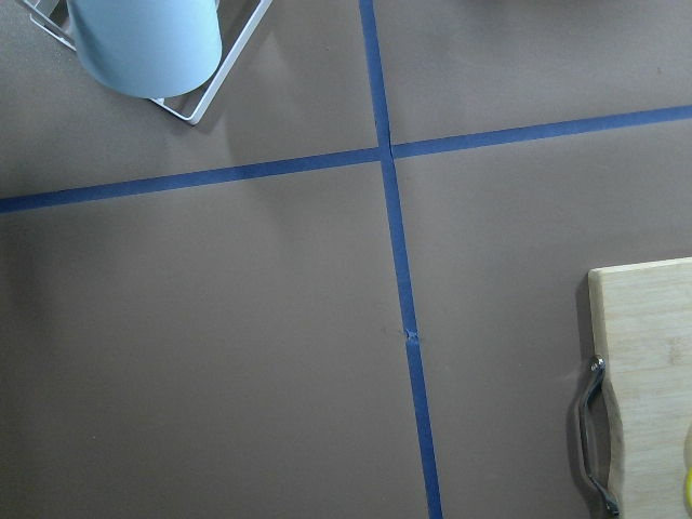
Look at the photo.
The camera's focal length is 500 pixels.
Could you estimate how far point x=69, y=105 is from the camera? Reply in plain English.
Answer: I'd say 35.4 cm.
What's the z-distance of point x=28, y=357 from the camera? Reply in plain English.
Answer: It's roughly 35.7 cm from the lens.
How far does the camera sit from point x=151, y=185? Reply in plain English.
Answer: It's 35.6 cm away.
